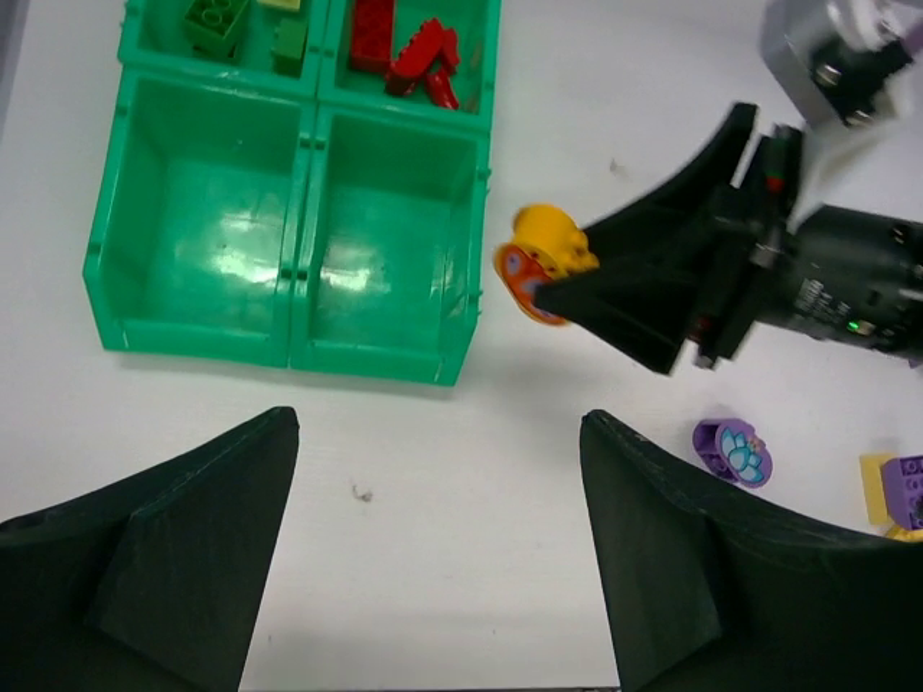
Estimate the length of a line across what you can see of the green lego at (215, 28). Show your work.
Physical size ~ 4.1 cm
Opposite edges: (183, 28), (243, 28)
Apparent size = 243 - 183 = 60 px
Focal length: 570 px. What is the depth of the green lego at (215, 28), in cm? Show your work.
Depth = focal length * physical size / apparent size = 570 * 4.1 / 60 = 39.0 cm
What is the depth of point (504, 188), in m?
0.477
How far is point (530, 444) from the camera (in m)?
0.453
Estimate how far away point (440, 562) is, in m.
0.426
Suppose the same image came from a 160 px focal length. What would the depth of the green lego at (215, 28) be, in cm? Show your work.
Depth = focal length * physical size / apparent size = 160 * 4.1 / 60 = 10.9 cm
